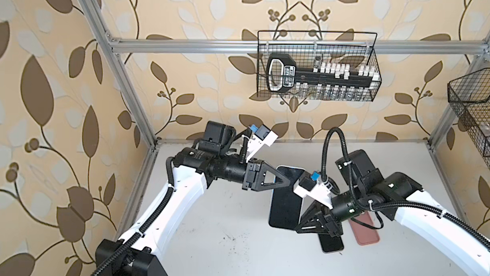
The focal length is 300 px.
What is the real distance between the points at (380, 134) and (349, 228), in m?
0.473
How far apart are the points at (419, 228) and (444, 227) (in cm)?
3.9
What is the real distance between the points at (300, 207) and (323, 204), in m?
0.068
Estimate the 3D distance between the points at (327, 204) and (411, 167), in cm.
66.2
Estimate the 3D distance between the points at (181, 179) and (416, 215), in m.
0.420
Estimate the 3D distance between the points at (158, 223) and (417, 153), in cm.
106.9
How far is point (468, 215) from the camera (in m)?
1.059
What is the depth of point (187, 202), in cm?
53.5
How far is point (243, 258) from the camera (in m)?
0.918
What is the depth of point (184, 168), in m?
0.561
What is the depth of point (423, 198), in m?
0.528
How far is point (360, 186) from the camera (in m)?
0.593
